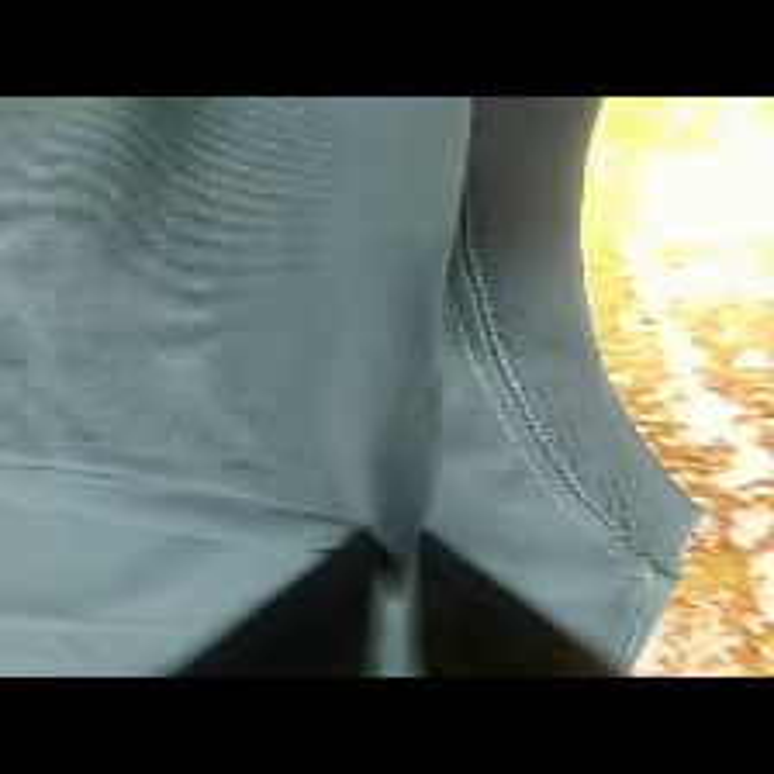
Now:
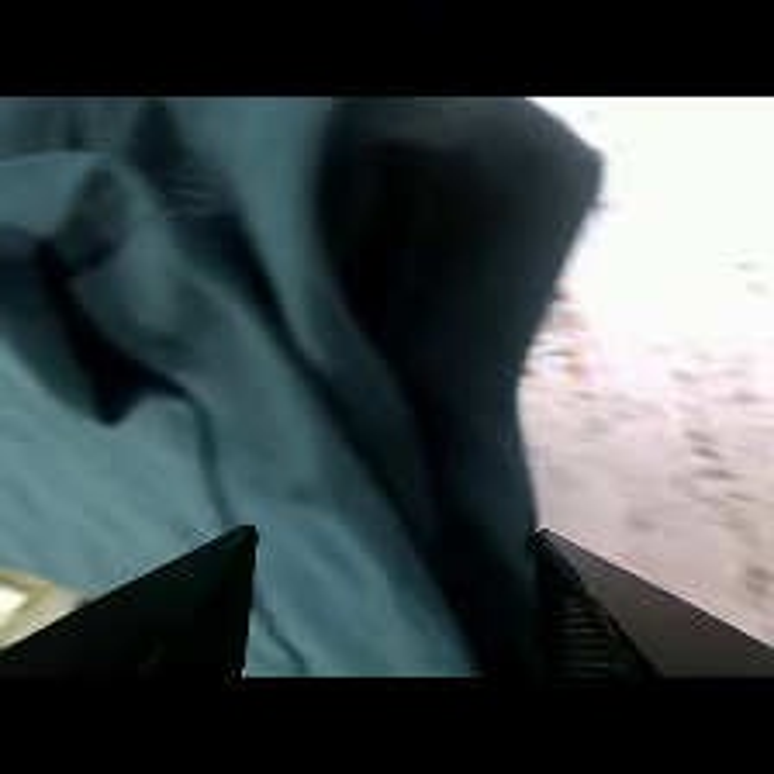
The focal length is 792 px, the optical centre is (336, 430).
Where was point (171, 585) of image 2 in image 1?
on the gripper
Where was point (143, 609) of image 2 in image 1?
on the gripper
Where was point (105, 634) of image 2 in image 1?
on the gripper
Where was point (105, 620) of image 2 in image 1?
on the gripper
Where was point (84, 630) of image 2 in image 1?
on the gripper
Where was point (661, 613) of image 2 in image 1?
on the gripper
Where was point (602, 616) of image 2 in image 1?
on the gripper
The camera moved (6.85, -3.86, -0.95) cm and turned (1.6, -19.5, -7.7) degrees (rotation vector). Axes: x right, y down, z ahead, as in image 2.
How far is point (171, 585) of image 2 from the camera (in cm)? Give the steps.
In image 1: it moves with the camera, so can't triangulate
Depth by eye: about 13.1 cm
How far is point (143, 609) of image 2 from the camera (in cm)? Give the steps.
In image 1: it moves with the camera, so can't triangulate
Depth by eye: about 12.1 cm
